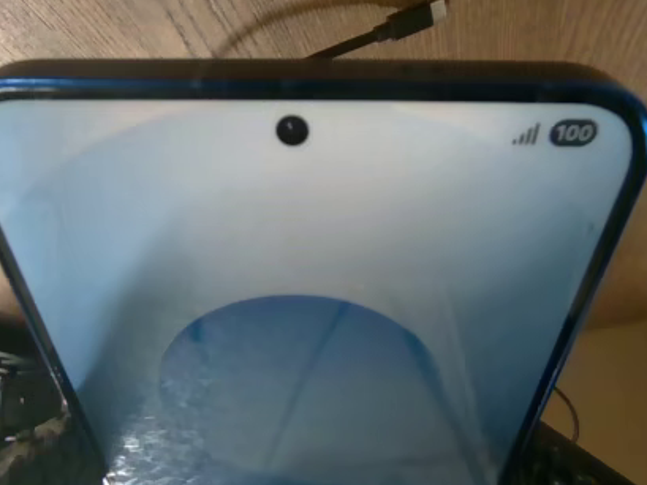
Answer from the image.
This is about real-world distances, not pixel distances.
- the spot at (280, 5) distance from the spot at (397, 304): 7 inches
- the spot at (488, 414) distance from the spot at (345, 436): 1 inch
- the spot at (350, 360) distance from the spot at (71, 452): 2 inches
- depth to the spot at (71, 452): 3 inches
- the spot at (345, 436) distance to camera: 3 inches
- camera range to the spot at (488, 414): 3 inches
- camera range to the spot at (350, 360): 3 inches
- the spot at (280, 5)-the spot at (397, 304) closer to camera: the spot at (397, 304)
